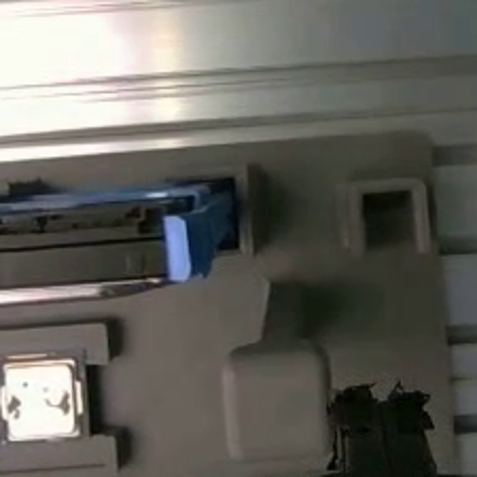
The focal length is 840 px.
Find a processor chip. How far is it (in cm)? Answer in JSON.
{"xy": [43, 389], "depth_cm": 34.9}
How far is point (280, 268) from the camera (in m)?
0.365
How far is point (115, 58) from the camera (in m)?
0.373
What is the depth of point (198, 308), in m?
0.363
